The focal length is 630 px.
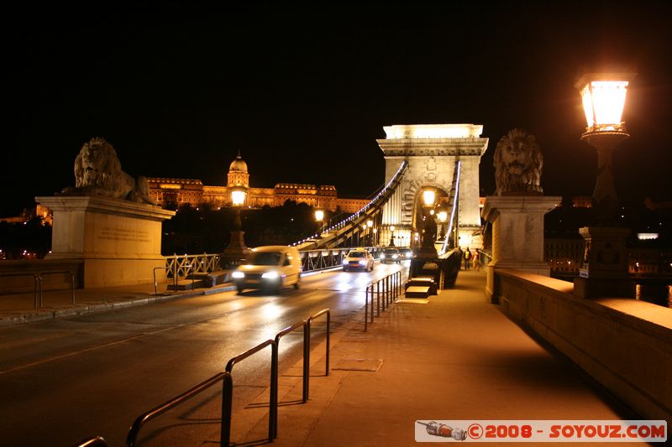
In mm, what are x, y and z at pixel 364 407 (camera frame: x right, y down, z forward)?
(268, 1751, 6027)

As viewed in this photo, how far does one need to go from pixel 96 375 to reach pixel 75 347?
226 cm

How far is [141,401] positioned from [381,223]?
214ft

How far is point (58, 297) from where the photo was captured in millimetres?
16719

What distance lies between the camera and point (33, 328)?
12.2 m

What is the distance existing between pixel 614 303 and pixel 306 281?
846 inches

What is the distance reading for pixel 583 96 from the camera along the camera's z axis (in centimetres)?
754

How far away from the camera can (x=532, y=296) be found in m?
11.4

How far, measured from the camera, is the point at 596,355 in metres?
6.99

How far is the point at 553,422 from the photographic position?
5.53 m

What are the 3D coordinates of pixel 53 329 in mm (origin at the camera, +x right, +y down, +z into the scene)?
(-5397, 2021, 12094)

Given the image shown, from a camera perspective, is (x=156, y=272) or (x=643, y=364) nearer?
(x=643, y=364)

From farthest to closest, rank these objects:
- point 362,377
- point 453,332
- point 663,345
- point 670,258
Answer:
point 670,258 → point 453,332 → point 362,377 → point 663,345

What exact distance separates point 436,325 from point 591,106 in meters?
5.94

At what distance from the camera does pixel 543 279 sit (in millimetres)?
11375

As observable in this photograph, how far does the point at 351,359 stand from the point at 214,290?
13.2 meters

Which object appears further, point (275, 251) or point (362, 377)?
point (275, 251)

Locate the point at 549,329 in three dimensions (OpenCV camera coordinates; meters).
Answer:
(3.32, 1.64, 9.83)

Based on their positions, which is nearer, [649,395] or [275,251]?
[649,395]

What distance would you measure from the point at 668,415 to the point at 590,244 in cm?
259

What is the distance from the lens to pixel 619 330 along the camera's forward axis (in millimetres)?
5984

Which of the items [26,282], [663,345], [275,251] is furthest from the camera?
[275,251]

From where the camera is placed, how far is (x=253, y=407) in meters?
6.32
